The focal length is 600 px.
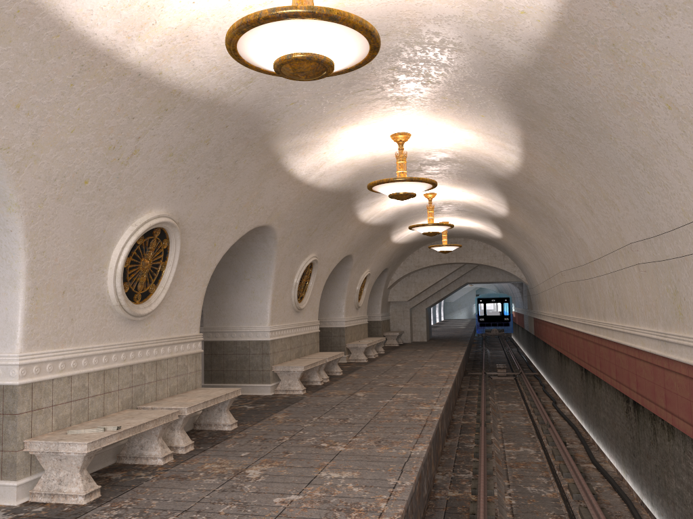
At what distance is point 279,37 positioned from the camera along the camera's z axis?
362 centimetres

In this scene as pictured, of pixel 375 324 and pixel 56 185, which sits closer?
pixel 56 185

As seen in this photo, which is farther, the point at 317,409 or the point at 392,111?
the point at 317,409

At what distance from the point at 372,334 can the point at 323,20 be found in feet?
64.0

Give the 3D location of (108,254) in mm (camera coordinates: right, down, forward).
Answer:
(-2379, -51, 6002)

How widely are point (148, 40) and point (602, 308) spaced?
752 centimetres

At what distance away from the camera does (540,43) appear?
466 cm

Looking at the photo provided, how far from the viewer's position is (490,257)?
2229cm

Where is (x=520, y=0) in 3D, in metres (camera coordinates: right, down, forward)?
(1.21, -1.81, 4.19)

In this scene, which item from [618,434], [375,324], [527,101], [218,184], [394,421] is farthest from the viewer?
[375,324]

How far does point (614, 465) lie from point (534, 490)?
1.68 metres

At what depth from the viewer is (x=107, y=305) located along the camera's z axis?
20.2 feet

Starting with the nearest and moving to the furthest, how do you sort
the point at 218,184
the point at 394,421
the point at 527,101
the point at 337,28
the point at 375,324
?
the point at 337,28
the point at 527,101
the point at 218,184
the point at 394,421
the point at 375,324

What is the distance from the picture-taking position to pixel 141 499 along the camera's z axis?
4.98 metres

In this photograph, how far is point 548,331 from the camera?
1748 cm

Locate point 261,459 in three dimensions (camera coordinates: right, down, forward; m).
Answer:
(-0.87, 2.07, 6.18)

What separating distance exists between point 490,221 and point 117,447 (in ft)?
39.2

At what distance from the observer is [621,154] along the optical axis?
5.34 metres

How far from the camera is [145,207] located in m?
6.27

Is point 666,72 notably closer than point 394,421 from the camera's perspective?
Yes

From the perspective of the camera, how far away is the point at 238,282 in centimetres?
1091

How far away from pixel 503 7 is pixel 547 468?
7.75m

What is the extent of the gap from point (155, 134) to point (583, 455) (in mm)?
8518
